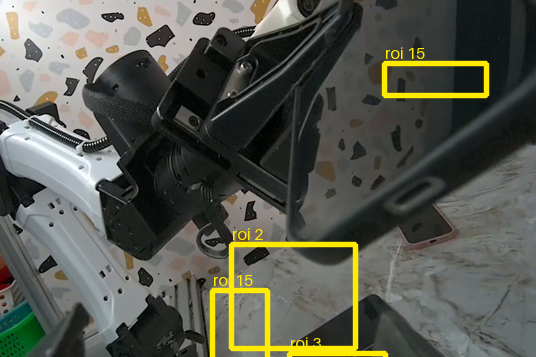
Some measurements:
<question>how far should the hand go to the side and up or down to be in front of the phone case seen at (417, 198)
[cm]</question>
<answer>Right 3.8 cm, then up 4.4 cm.</answer>
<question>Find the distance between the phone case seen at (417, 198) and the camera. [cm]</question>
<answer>About 7.0 cm.</answer>
